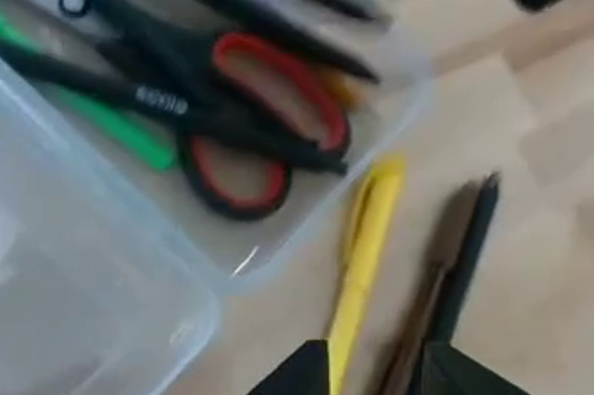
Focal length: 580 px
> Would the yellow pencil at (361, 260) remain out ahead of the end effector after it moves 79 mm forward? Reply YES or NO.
YES.
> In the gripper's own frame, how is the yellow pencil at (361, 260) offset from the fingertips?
4 mm right / 23 mm down / 127 mm forward.
